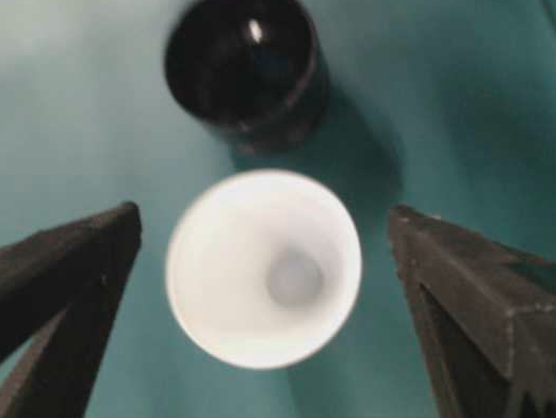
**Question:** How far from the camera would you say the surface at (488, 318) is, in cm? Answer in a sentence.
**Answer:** The surface at (488, 318) appears at a camera distance of 7.4 cm.

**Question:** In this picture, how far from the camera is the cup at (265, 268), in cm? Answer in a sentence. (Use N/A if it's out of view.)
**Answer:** The estimated depth of the cup at (265, 268) from the camera is 33.1 cm.

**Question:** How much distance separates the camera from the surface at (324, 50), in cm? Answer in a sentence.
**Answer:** The range from the camera to the surface at (324, 50) is 36.0 cm.

